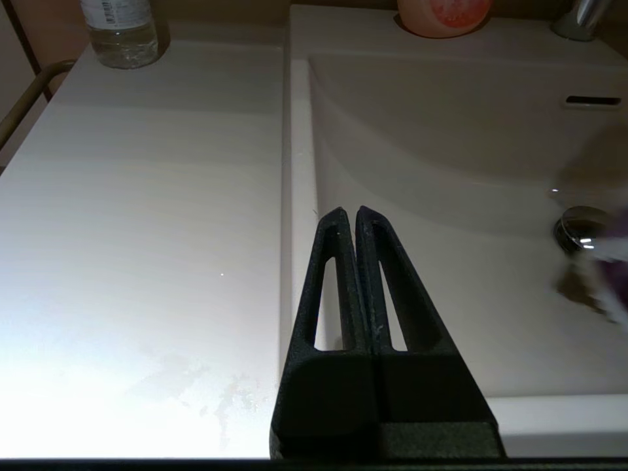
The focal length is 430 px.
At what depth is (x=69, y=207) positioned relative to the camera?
320 millimetres

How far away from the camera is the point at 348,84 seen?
0.405 meters

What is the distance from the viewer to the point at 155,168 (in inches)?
13.97

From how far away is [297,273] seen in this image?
216mm

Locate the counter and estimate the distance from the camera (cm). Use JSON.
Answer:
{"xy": [110, 216], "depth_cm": 31.8}

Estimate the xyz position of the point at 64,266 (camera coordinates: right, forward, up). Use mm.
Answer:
(-171, 287, -21)

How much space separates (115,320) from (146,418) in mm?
68

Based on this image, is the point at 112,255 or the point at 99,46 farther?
the point at 99,46

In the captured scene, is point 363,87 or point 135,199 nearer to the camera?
point 135,199

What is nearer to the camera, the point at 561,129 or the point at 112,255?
the point at 112,255

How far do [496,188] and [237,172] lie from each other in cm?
28.1

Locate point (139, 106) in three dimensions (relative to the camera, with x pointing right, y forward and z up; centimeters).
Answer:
(-16.9, 41.0, 12.5)

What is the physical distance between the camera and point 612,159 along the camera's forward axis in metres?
0.455

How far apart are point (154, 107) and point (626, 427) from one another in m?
0.424

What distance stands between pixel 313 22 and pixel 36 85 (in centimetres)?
30.6

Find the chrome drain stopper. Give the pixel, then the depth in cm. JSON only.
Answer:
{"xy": [577, 230], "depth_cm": 41.1}

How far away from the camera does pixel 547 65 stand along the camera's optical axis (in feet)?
1.332

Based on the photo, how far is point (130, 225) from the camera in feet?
1.030

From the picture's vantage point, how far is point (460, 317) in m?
0.347
